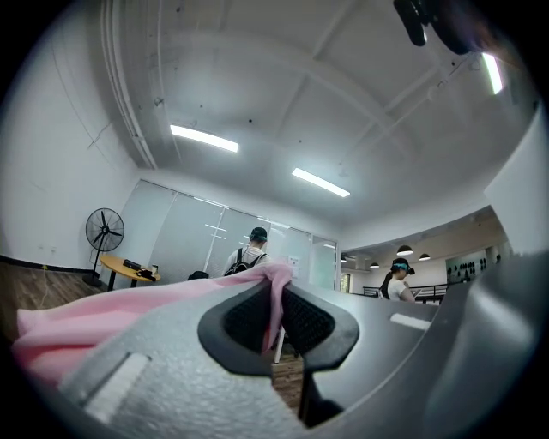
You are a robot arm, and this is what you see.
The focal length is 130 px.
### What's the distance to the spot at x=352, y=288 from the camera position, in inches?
That's 222.1 in.

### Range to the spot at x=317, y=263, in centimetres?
Roughly 342.8 cm.

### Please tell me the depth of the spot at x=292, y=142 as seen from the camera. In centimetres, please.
About 273.9 cm from the camera.

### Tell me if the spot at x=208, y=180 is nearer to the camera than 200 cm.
nope

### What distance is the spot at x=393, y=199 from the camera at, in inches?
103.0 in, roughly.

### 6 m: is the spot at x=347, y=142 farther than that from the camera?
nope

